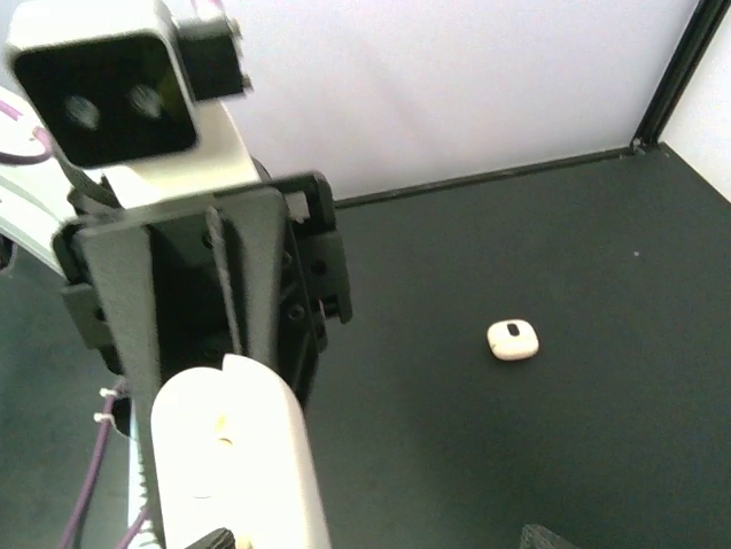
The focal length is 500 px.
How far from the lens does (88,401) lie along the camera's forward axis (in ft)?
1.71

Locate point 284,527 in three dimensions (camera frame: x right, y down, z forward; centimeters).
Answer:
(-1.7, 5.2, 10.2)

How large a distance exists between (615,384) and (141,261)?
0.53 m

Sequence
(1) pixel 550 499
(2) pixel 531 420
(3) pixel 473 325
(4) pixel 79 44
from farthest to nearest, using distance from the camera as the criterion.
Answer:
(3) pixel 473 325 > (2) pixel 531 420 > (1) pixel 550 499 > (4) pixel 79 44

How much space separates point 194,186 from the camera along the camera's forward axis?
181 millimetres

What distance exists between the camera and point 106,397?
0.52m

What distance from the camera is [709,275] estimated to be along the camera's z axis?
2.088 feet

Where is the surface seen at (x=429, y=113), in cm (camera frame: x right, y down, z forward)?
(9.5, -23.6, 72.8)

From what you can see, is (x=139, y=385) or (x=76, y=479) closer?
(x=139, y=385)

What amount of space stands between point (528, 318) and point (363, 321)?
0.20 m

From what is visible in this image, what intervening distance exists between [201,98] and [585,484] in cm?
48.1

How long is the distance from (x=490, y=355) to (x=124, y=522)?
15.79 inches

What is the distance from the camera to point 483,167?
2.749 feet

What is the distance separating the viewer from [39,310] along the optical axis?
597mm

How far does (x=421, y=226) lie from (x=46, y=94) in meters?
0.59

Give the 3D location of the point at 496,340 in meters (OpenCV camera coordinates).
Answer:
(0.145, 0.073, 0.551)

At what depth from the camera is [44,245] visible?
38.7 cm

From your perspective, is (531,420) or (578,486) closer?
(578,486)

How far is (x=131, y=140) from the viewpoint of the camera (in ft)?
0.48

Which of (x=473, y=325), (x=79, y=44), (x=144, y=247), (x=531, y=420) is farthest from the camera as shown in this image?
(x=473, y=325)

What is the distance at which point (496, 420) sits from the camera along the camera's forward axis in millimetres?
511

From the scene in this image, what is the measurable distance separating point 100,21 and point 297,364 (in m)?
0.11

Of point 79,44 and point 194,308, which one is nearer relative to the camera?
point 79,44
